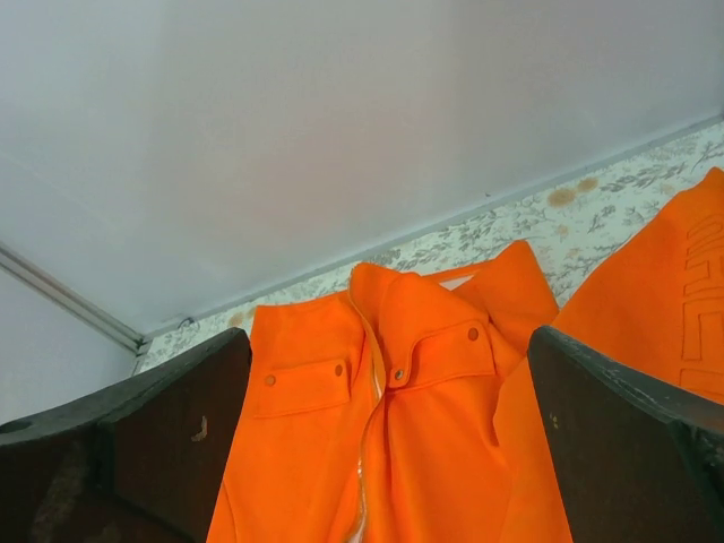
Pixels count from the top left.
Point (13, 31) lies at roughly 64.1 cm from the camera.
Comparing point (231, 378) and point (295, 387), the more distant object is point (295, 387).
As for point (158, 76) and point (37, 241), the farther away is point (37, 241).
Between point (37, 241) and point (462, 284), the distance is 76.6 cm.
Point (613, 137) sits 69.4 cm from the camera.
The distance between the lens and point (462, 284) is 66.9 cm.
